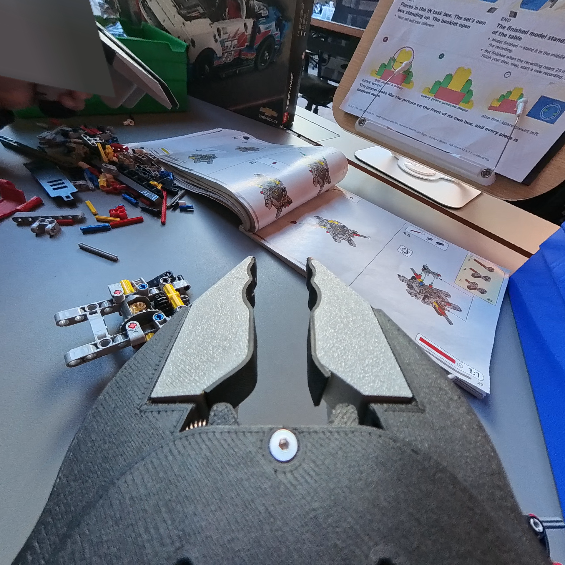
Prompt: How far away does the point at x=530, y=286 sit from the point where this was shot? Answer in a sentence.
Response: That's 24.5 cm.

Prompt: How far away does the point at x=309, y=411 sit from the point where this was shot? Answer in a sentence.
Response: That's 16.1 cm.

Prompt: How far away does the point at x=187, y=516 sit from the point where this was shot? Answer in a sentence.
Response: That's 4.1 cm.

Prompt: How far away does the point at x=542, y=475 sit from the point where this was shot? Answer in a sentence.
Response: That's 15.8 cm.

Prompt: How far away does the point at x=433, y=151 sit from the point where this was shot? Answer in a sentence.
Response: That's 33.4 cm.

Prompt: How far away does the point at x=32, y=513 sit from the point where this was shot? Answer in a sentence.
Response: That's 11.3 cm.

